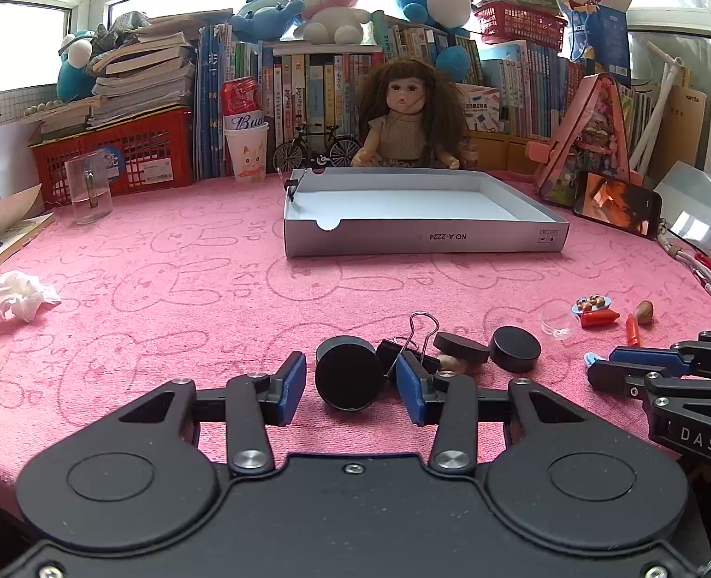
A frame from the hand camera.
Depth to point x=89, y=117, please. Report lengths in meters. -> 0.447
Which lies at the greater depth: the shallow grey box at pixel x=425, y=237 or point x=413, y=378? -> shallow grey box at pixel x=425, y=237
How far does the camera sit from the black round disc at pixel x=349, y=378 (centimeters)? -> 15.4
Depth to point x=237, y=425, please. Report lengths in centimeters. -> 7.3
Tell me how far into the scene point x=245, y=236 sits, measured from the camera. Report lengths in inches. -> 13.6
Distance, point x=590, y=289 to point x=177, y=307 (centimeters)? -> 35.8
